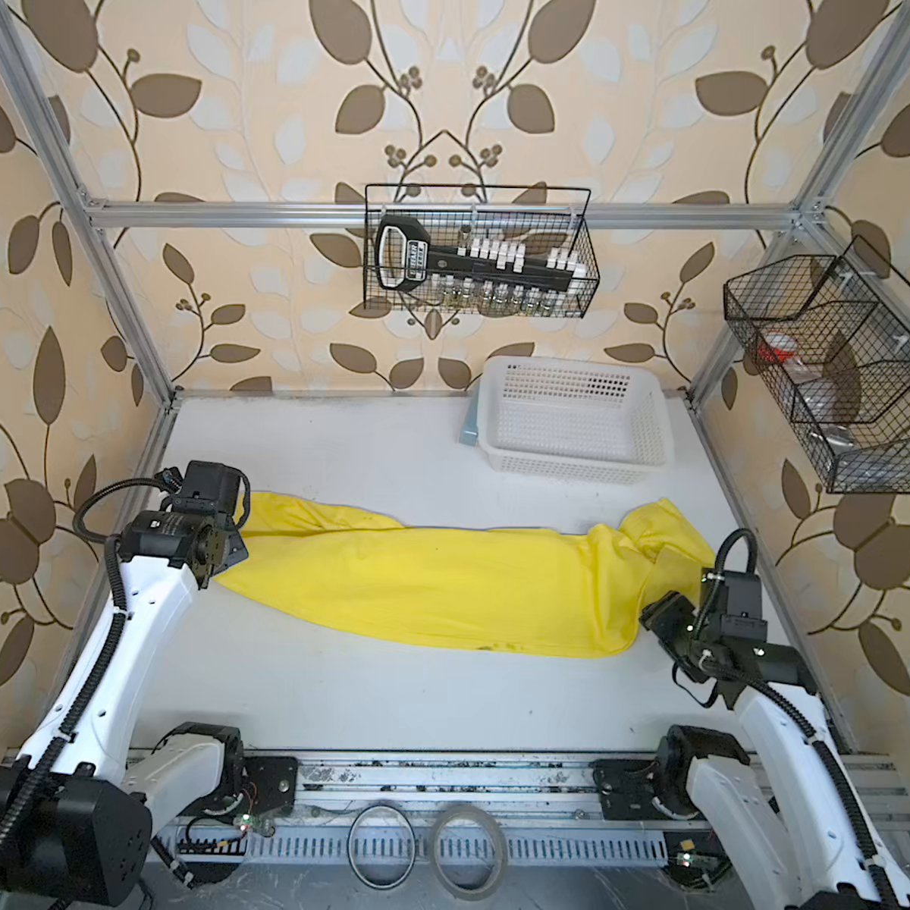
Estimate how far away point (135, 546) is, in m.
0.521
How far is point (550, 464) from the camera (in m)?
1.023
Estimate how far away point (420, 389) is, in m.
1.258
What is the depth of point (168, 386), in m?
1.249
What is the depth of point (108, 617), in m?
0.472
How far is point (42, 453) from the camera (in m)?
0.861
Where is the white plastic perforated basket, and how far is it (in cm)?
(537, 417), 119.0 cm
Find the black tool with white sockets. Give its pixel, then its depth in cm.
(406, 255), 86.3 cm
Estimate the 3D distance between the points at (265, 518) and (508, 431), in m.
0.523
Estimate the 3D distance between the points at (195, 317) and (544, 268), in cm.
68.2
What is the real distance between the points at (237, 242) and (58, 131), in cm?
29.6
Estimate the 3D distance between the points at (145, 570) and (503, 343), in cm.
86.3
